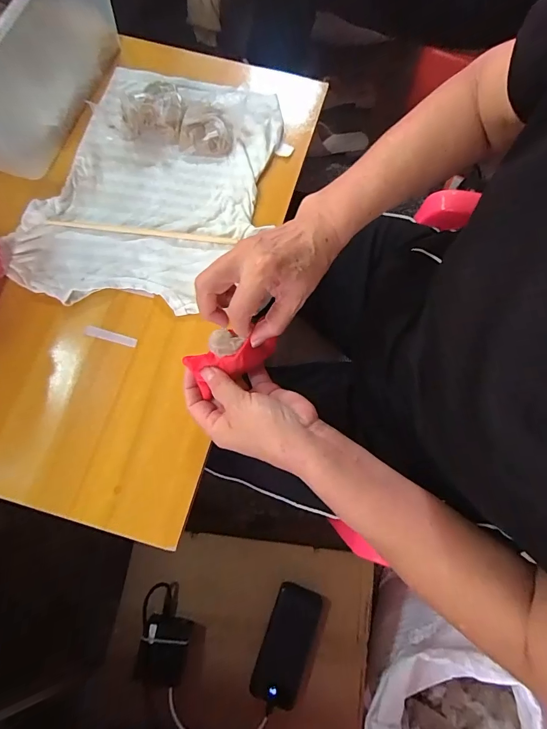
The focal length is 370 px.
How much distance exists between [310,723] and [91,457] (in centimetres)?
56.6

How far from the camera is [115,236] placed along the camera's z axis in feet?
1.441

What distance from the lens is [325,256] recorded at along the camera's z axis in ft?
1.026

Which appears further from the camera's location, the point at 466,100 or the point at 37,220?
the point at 37,220

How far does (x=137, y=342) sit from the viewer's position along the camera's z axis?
1.372 feet

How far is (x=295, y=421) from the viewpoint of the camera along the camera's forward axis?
0.302 m

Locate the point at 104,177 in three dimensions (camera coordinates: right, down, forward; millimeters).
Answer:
(-211, -235, 455)

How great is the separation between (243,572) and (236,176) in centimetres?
62.9

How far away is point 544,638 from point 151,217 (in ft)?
1.707

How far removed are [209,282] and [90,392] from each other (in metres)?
0.207

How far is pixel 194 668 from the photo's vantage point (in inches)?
24.64

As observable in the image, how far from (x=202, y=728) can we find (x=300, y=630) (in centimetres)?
19.1

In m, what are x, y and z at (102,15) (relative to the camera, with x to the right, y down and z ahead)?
(-0.220, -0.450, 0.453)

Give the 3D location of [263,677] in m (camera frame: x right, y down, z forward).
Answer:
(-0.014, 0.489, 0.628)

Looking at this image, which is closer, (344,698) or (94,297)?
(94,297)

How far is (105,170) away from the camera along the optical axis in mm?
457

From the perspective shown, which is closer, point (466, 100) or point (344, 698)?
point (466, 100)

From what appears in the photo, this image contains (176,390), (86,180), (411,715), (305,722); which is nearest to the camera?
(176,390)

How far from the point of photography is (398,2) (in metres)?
0.587

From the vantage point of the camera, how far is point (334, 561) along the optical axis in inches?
26.35

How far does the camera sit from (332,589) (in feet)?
2.147

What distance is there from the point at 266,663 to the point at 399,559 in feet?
1.605

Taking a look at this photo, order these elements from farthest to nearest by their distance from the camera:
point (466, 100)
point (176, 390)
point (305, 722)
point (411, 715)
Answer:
point (411, 715) → point (305, 722) → point (176, 390) → point (466, 100)
